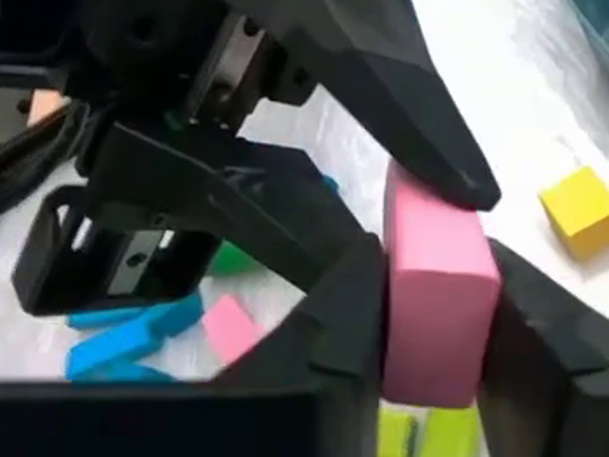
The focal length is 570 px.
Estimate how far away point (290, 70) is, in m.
0.177
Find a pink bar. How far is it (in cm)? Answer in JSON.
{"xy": [444, 283], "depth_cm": 8.2}
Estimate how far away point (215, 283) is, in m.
0.407
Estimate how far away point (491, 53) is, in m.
0.407
